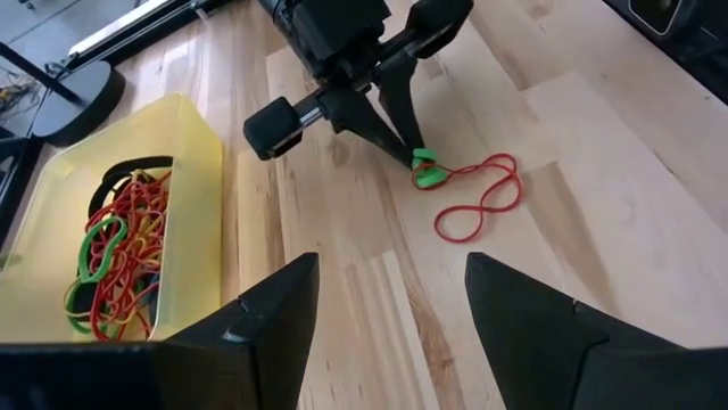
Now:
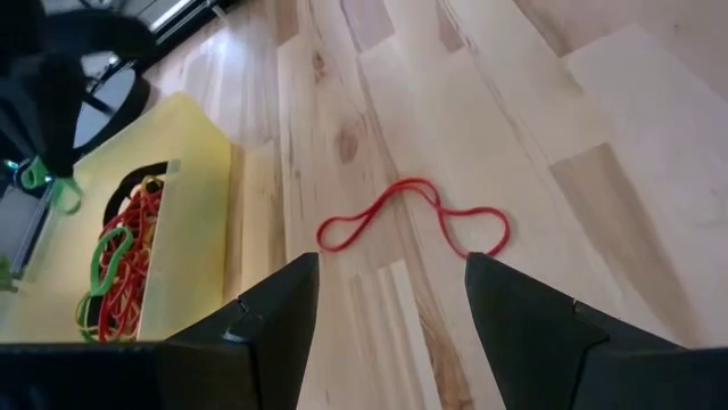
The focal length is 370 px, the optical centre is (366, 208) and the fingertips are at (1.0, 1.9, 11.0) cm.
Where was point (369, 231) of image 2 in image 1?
[362, 226]
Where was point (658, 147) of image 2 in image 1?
[591, 166]
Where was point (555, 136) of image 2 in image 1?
[517, 153]
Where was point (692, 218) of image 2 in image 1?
[614, 220]
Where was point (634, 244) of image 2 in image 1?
[573, 238]
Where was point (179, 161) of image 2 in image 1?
[171, 157]
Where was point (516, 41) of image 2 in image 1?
[486, 73]
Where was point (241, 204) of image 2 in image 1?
[235, 201]
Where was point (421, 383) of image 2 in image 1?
[410, 349]
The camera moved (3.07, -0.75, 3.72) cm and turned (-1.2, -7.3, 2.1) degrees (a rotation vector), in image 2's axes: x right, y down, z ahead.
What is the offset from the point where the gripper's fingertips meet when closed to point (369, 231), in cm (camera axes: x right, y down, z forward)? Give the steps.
Match in image 1: (362, 226)
Lens distortion: small
Corrected for the turn = (362, 226) rotated by (1.2, 7.3, -2.1) degrees = (410, 218)
Parallax in x = 410 - 369 = 41 px
Pixels from centre = 410 - 366 = 44 px
Depth = (focal length * move right - pixels from centre * move ahead) / parallax = (370 * 3.07 - 44 * 3.72) / 41 = (1135.9 - 163.68) / 41 = 972.22 / 41 = 23.7 cm
Right of the camera = (x - centre x) * depth / focal length = (369 - 366) * 23.7 / 370 = 0.2 cm
Down from the camera = (y - centre y) * depth / focal length = (231 - 208) * 23.7 / 370 = 1.5 cm
Offset = (right, down, depth) - fingertips = (0.2, 1.5, 23.7) - (1.0, 1.9, 11.0) = (-0.8, -0.4, 12.7) cm
Between the fingers? no
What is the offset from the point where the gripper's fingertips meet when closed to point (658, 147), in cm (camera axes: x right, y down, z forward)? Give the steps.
Match in image 1: (591, 166)
Lens distortion: small
Corrected for the turn = (591, 166) rotated by (1.2, 7.3, -2.1) degrees = (660, 144)
Parallax in y = 144 - 147 = -3 px, too small to triangulate
Depth: about 17.5 cm
Right of the camera: about 14.0 cm
Down from the camera: about -2.9 cm
Offset = (right, down, depth) - fingertips = (14.0, -2.9, 17.5) - (1.0, 1.9, 11.0) = (13.0, -4.8, 6.5) cm
Between the fingers? no
